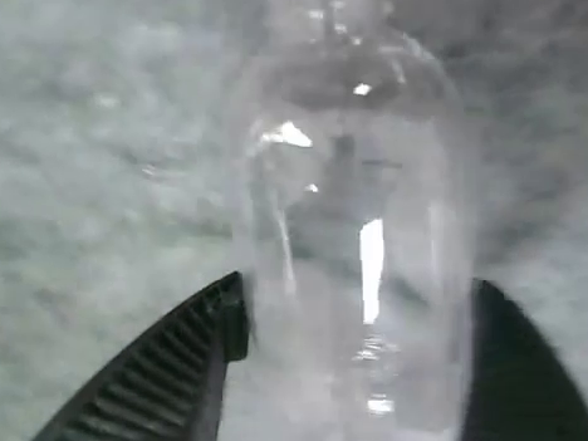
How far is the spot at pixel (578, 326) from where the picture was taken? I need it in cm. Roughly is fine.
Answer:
Estimated at 14 centimetres.
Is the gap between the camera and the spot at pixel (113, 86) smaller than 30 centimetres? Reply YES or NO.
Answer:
YES
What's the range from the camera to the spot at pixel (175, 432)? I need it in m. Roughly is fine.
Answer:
0.09 metres, roughly.
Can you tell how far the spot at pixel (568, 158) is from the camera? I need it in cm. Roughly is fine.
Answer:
Maybe 12 centimetres.
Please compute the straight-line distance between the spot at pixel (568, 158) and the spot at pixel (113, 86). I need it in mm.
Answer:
Roughly 100 millimetres in a straight line.
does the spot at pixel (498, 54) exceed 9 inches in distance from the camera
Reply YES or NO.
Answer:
NO
